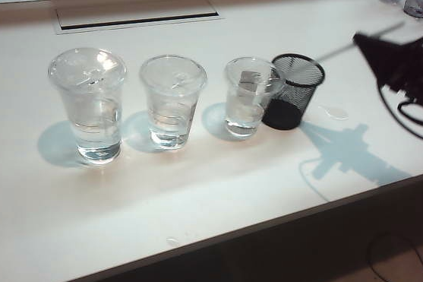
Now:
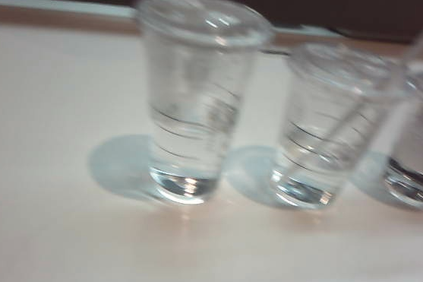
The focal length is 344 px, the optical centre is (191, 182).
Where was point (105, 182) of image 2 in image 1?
[51, 160]
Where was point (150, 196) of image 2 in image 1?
[80, 163]
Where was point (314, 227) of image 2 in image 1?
[176, 162]
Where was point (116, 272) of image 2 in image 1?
[70, 209]
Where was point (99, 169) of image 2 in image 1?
[45, 152]
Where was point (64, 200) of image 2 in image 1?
[30, 176]
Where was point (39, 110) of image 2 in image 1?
out of view
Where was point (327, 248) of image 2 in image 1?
[182, 173]
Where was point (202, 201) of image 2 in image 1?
[111, 160]
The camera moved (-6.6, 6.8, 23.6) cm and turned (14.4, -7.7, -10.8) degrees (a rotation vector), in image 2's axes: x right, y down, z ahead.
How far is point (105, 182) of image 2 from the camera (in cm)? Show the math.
Match in image 1: (51, 160)
Lens distortion: small
With the camera's turn undone = (51, 160) rotated by (-14.4, 7.7, 10.8) degrees = (100, 225)
Disparity in y = 225 − 182 = 43 px
Pixels from centre = 225 − 182 = 43 px
Depth = (focal length × move down − pixels from centre × move ahead) ÷ disparity = (344 × 6.8 − 43 × 23.6) ÷ 43 = (2339.2 − 1014.8) ÷ 43 = 1324.4 ÷ 43 = 30.8 cm
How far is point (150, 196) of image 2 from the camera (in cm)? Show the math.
Match in image 1: (80, 163)
Lens distortion: small
With the camera's turn undone = (80, 163) rotated by (-14.4, 7.7, 10.8) degrees = (126, 233)
Disparity in y = 233 − 196 = 37 px
Pixels from centre = 233 − 182 = 51 px
Depth = (focal length × move down − pixels from centre × move ahead) ÷ disparity = (344 × 6.8 − 51 × 23.6) ÷ 37 = (2339.2 − 1203.6) ÷ 37 = 1135.6 ÷ 37 = 30.7 cm
